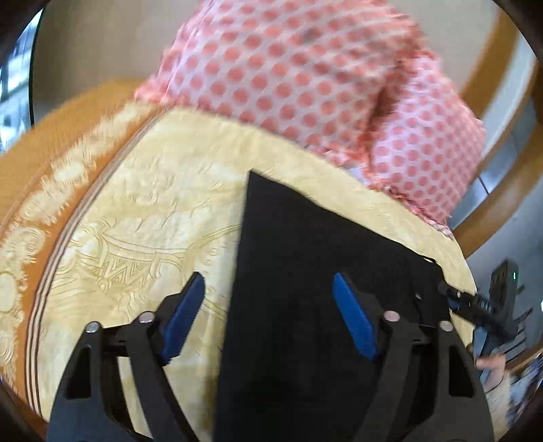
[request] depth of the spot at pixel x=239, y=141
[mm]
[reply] 302 mm
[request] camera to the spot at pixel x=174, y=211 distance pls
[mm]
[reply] 180 mm
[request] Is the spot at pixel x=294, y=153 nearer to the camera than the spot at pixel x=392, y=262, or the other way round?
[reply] the spot at pixel x=392, y=262
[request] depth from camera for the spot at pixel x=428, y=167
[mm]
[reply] 388 mm
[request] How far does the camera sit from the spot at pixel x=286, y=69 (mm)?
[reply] 294 mm
